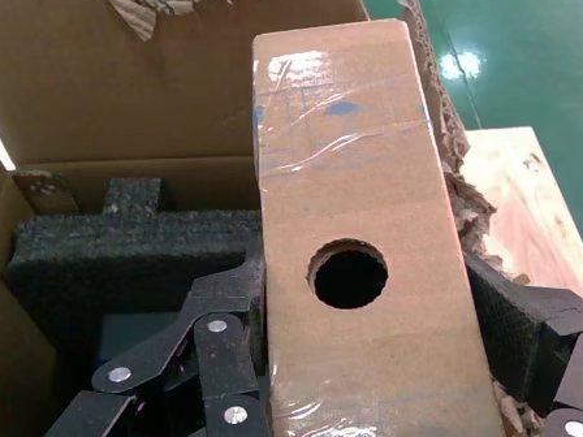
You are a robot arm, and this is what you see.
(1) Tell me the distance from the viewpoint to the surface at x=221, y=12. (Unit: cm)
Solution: 36.4 cm
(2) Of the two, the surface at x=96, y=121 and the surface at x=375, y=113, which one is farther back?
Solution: the surface at x=96, y=121
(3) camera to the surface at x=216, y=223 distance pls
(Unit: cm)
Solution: 43.6 cm
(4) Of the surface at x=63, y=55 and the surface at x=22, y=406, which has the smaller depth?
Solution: the surface at x=63, y=55
